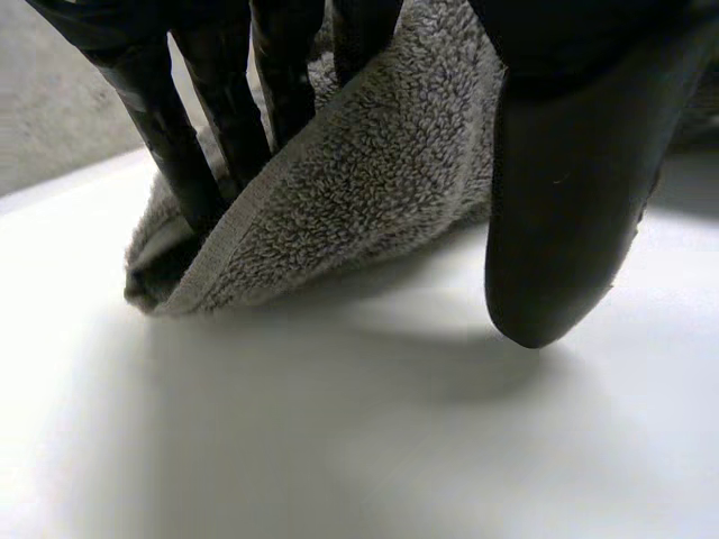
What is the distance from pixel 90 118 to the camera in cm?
56.4

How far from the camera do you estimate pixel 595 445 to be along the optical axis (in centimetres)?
13.2

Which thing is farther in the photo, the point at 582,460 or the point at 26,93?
the point at 26,93

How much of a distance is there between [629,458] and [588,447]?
0.011m

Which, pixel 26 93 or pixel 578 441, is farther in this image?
pixel 26 93

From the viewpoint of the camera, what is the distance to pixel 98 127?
573 millimetres

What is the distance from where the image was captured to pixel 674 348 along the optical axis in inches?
5.98

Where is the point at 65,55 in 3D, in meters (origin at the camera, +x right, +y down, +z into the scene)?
(-0.359, -0.266, 0.533)

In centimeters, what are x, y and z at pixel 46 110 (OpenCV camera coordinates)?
(-37.8, -19.6, 52.6)

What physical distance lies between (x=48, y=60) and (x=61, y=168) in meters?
0.126

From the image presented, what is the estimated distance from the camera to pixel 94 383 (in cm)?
17.9

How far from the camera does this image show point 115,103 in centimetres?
58.4

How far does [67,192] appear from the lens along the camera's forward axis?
43.9 centimetres

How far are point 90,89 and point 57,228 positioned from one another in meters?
0.320

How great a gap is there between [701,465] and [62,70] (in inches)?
26.99

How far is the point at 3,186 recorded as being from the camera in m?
0.505
